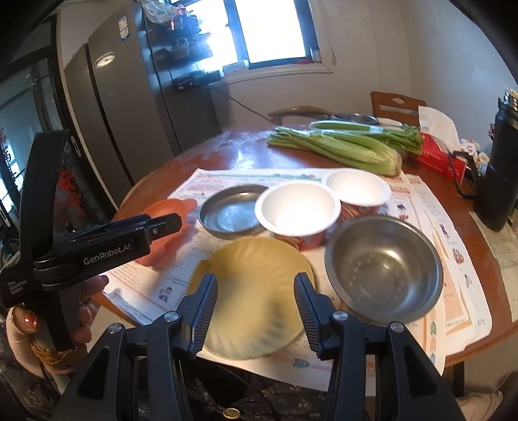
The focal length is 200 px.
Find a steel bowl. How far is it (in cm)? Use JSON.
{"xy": [384, 268], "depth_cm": 21.1}
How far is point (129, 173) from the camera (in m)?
1.155
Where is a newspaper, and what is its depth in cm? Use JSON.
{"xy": [153, 293], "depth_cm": 24.6}
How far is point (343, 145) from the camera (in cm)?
40.5
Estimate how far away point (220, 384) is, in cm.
24.1
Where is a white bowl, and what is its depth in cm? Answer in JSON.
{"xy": [292, 208], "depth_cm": 30.1}
